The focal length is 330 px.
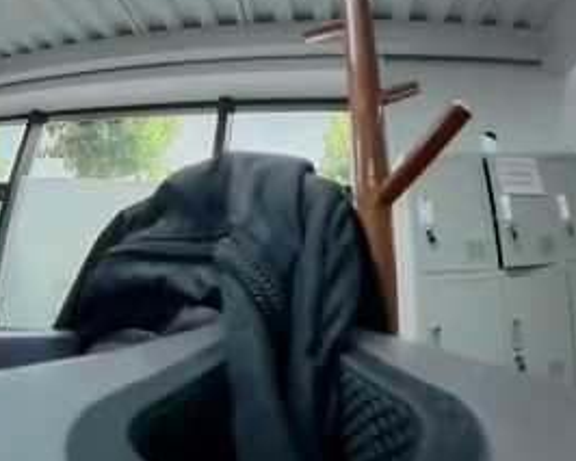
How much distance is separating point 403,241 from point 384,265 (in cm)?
99.6

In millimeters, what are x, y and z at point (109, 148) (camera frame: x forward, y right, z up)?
(2099, -1275, 542)

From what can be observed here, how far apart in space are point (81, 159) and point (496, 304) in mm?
2584

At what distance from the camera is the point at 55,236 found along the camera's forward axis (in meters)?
2.001

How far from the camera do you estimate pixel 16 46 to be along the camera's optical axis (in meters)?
1.829

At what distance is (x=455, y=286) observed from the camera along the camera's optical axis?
3.465 ft

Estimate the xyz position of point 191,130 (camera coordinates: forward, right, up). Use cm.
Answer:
(204.9, -64.8, 64.6)

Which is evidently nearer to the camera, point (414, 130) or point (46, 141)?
point (414, 130)

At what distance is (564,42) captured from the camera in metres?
1.436

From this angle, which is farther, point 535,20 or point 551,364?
point 535,20

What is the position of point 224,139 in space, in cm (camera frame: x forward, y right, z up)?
(198.0, -40.8, 56.5)

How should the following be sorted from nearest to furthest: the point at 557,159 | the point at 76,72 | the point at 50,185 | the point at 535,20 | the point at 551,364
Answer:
1. the point at 551,364
2. the point at 557,159
3. the point at 535,20
4. the point at 76,72
5. the point at 50,185

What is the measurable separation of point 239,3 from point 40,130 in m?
1.945

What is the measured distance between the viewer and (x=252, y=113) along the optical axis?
2.066 meters

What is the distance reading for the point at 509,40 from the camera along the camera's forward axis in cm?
161.0

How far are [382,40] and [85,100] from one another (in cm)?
210.5

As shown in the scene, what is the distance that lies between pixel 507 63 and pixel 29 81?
3457 millimetres

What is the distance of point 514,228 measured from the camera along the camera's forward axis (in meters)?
1.047

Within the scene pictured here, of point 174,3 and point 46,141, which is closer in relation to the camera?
point 174,3

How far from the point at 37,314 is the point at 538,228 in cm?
278.8

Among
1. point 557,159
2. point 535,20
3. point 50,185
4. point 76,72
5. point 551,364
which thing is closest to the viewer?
point 551,364

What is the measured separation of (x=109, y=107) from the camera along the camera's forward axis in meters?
2.132

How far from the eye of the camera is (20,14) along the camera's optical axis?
152.8 cm
